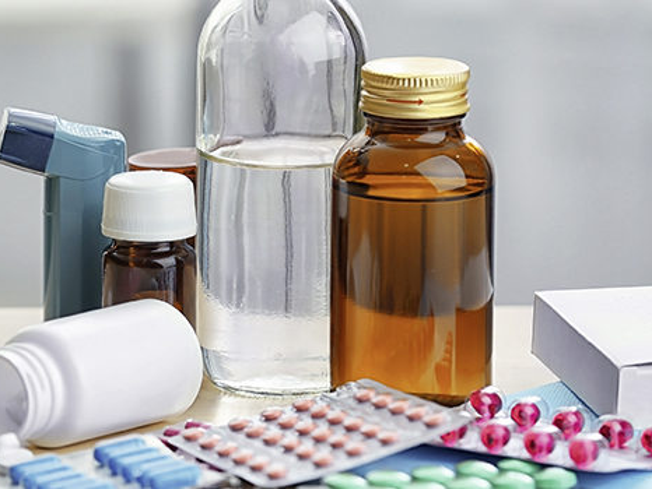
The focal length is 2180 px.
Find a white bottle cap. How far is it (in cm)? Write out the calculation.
Pixel: (149, 207)
Endpoints: (104, 207), (193, 207)
Size in the image = 193 - 104 = 89 px
True size: about 3.4 cm
Depth = focal length * true size / size in the image = 2180 * 3.4 / 89 = 83.3 cm
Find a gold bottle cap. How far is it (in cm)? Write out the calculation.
Pixel: (414, 87)
Endpoints: (364, 88), (465, 87)
Size in the image = sqrt((465 - 364)^2 + (88 - 87)^2) = 101 px
True size: about 3.6 cm
Depth = focal length * true size / size in the image = 2180 * 3.6 / 101 = 77.7 cm
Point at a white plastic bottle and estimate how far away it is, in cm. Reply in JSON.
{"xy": [87, 375], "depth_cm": 77.1}
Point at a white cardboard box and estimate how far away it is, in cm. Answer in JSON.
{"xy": [609, 348], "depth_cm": 79.5}
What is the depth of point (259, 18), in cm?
84.8
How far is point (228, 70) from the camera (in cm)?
85.3
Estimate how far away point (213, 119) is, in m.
0.859
